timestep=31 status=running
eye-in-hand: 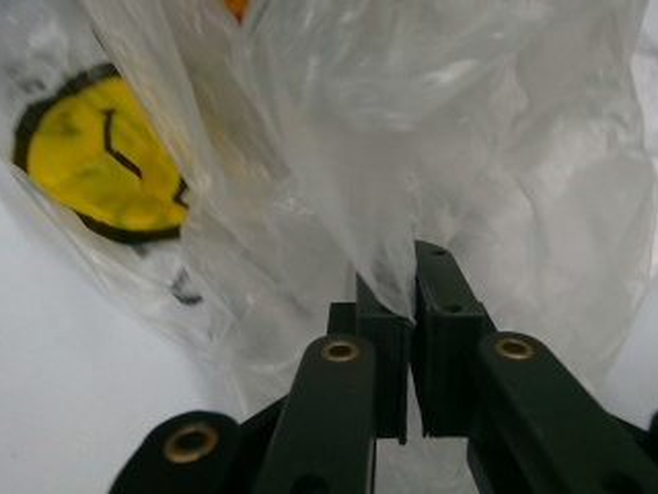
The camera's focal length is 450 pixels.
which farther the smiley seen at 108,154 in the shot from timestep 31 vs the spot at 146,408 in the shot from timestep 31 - the smiley seen at 108,154 in the shot from timestep 31
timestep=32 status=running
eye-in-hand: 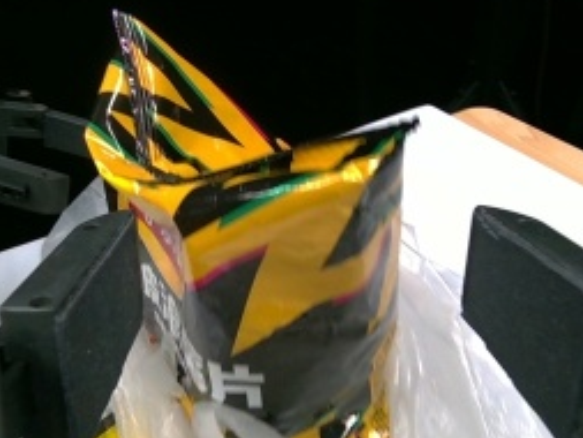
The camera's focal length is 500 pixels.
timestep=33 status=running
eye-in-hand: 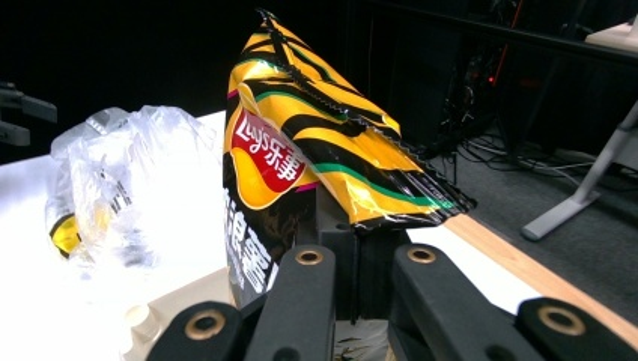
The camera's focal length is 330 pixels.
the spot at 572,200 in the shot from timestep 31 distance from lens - 14.7 cm
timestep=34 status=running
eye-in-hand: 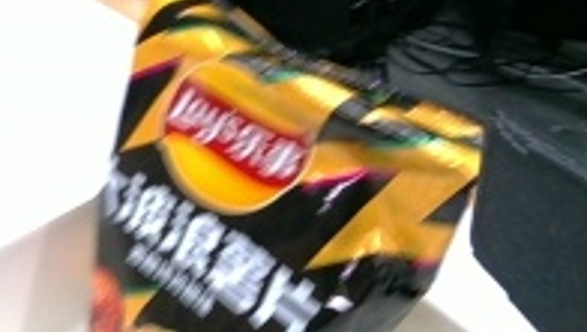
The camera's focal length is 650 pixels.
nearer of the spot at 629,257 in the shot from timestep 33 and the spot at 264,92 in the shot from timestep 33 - the spot at 264,92 in the shot from timestep 33
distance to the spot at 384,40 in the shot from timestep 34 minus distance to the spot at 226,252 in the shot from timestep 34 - 171.6 cm
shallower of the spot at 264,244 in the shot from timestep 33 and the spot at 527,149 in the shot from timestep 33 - the spot at 264,244 in the shot from timestep 33
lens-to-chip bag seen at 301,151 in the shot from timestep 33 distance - 9.3 cm
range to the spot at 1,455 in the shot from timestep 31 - 11.9 cm
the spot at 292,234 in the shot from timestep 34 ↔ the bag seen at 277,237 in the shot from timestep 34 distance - 0.6 cm
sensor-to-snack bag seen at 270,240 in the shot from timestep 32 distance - 12.8 cm
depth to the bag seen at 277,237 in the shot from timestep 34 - 23.6 cm
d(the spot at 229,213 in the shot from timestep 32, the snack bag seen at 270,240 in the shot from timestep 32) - 1.3 cm
